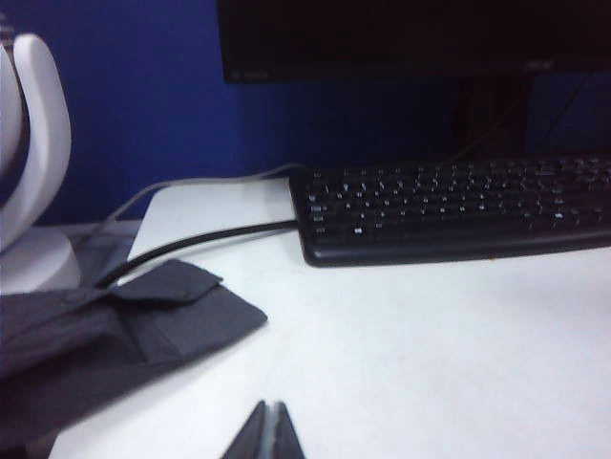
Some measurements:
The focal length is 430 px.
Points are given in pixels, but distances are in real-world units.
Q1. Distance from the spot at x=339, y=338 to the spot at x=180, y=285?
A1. ~12.6 cm

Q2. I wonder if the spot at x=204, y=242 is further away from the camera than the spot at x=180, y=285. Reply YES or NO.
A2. YES

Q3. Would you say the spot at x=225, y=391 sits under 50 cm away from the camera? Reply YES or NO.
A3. YES

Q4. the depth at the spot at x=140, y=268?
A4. 36.4 cm, roughly.

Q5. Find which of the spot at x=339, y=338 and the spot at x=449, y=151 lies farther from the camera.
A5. The farther one is the spot at x=449, y=151.

